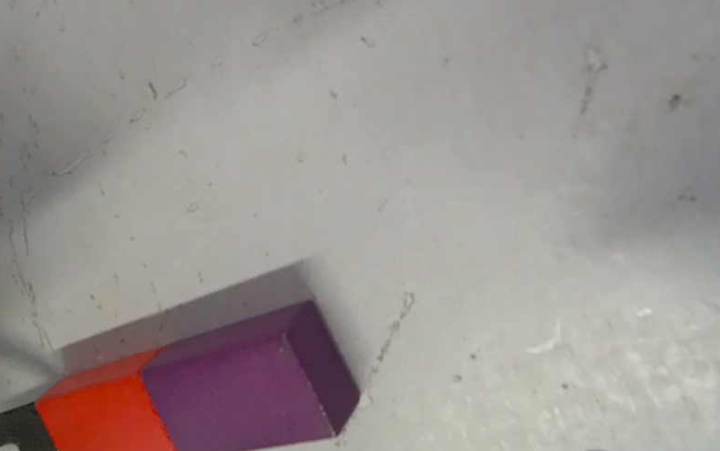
Query: From where the camera is, is the spot at column 348, row 350 the more distant one compared to the spot at column 474, row 198?
Result: Yes
Query: From where the camera is, is the spot at column 411, row 47 the more distant one compared to the spot at column 280, row 352?
Result: No
Query: From where the camera is, is the spot at column 656, row 120 the more distant one compared to the spot at column 470, row 206?
Result: No
Query: The spot at column 646, row 418 is how far from the camera? Use inches.
Result: 5.4
